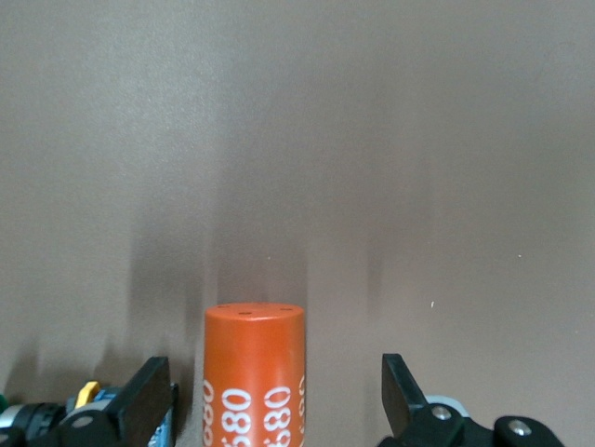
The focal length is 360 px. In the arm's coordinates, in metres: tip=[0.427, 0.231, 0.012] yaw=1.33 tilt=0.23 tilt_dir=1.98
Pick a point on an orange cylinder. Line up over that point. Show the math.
Orange cylinder: at (255, 340)
Spot straight below the gripper: (278, 363)
Gap right in the image ≈ -0.011 m
Gap up in the image ≈ 0.015 m
Image right, in the arm's axes = (cos(yaw), sin(yaw)) = (cos(1.33), sin(1.33)) = (0.238, 0.971)
Image up, in the arm's axes = (-sin(yaw), cos(yaw)) = (-0.971, 0.238)
Move = gap right · image right + gap up · image up = -0.011 · (0.238, 0.971) + 0.015 · (-0.971, 0.238) = (-0.017, -0.007) m
New position = tip + move = (0.427, 0.231) + (-0.017, -0.007) = (0.410, 0.224) m
Distance to move = √((-0.017)² + (-0.007)²) = 0.018 m
Lined up before moving (within 0.02 m)? 0.018 < 0.02, so yes
